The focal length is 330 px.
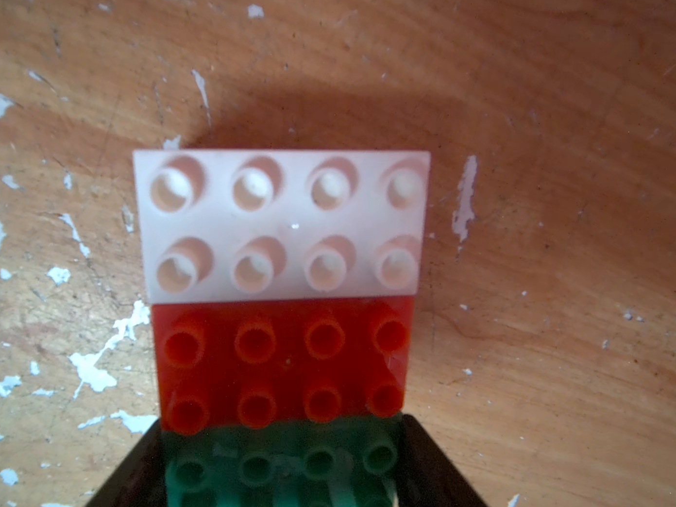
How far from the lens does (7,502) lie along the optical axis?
103 millimetres

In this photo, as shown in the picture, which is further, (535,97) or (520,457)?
(520,457)

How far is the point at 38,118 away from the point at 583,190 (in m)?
0.182

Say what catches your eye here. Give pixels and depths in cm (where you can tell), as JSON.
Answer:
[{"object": "red studded plastic brick", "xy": [282, 363]}, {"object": "white studded plastic brick", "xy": [282, 221], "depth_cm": 7.4}]

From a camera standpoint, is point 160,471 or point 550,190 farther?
point 550,190

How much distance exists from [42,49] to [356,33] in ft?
0.294

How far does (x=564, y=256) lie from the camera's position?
14.0cm

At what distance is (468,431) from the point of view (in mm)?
149

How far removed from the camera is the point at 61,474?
4.17 inches

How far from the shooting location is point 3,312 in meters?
0.089

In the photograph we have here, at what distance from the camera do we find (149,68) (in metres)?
0.086

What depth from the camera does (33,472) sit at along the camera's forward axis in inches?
4.05

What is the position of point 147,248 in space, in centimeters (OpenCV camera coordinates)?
(-4.3, -0.1, 6.8)

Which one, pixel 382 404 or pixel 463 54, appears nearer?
pixel 382 404

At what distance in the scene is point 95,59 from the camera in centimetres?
8.2

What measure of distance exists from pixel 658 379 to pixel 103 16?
0.249 metres

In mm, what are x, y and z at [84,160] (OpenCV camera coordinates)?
(-76, -26, 86)

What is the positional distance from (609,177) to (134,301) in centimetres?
17.4
